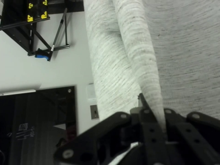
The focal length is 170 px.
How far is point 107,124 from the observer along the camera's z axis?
0.111m

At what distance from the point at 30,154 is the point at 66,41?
94.6 cm

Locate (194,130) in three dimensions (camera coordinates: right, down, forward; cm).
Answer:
(4.9, 2.8, 9.6)

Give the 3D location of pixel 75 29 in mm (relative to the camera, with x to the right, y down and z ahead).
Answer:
(-320, -501, 1598)

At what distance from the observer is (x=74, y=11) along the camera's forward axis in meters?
1.689

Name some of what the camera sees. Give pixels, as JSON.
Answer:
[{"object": "curtains", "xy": [197, 57]}]

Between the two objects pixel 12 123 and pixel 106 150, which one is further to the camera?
pixel 12 123

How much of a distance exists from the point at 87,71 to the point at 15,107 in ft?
2.033

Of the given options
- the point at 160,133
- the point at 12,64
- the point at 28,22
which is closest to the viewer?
the point at 160,133

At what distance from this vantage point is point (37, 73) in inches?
56.39

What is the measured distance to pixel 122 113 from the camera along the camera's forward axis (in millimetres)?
121

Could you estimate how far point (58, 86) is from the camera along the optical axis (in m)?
1.382

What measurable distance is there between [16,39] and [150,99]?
4.849 ft

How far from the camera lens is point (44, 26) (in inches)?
64.42

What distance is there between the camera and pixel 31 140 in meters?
1.246

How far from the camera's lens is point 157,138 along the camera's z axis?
0.090 m

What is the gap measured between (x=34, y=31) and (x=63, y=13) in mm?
502

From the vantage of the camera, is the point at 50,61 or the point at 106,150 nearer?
the point at 106,150
